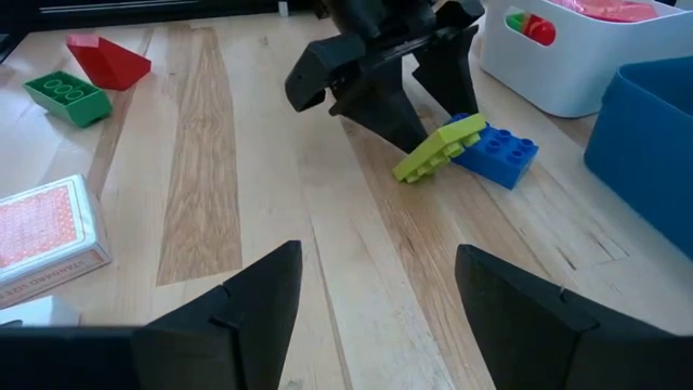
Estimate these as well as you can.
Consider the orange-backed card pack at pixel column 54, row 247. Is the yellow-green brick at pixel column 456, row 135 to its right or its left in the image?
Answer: right
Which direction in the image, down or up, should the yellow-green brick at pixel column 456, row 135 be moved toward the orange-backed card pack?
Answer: down
